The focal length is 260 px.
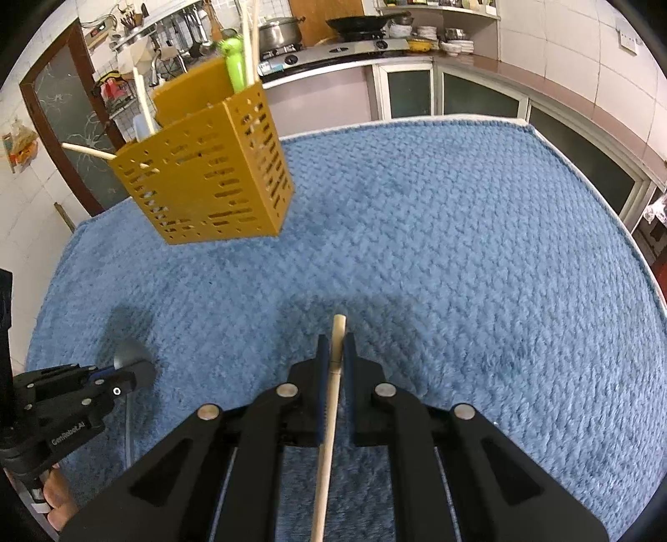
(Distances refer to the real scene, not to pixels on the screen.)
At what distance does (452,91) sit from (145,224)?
1271 mm

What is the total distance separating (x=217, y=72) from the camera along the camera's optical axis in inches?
6.42

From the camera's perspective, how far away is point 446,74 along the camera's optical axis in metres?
0.824

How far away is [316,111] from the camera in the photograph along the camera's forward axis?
0.989 metres

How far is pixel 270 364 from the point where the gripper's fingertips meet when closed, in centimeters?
6.0

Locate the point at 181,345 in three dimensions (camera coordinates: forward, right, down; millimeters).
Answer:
(180, -127, 59)

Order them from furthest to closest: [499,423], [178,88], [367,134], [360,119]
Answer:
[360,119] → [367,134] → [178,88] → [499,423]

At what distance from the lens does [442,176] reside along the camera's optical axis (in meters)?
0.247

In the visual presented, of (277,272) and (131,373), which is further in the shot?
(277,272)

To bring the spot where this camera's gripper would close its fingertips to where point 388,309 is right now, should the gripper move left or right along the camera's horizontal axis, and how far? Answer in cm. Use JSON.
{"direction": "right", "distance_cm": 3.6}

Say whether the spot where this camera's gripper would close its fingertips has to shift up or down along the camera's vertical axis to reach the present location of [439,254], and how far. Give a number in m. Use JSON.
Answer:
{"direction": "up", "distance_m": 0.052}

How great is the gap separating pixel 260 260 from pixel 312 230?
53mm

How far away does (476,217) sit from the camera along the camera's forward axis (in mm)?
206

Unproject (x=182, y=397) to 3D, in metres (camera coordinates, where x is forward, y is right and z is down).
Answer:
(0.154, -0.115, 0.094)

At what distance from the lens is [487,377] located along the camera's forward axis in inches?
5.15

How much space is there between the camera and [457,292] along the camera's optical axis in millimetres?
169

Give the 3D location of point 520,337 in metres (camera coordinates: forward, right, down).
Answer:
(0.139, 0.128, 0.043)

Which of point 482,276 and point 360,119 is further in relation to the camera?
point 360,119

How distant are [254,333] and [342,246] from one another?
0.099 meters

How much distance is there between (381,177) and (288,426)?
253 mm

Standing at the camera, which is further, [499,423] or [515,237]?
[515,237]

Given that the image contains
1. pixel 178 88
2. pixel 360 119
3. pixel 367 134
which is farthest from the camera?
pixel 360 119

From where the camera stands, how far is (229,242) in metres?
0.241

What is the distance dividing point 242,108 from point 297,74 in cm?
90.8

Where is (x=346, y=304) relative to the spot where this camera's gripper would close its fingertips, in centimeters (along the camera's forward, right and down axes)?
(5.0, 0.8, -1.5)

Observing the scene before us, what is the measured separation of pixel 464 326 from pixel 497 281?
1.94 inches

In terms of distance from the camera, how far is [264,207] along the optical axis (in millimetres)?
206
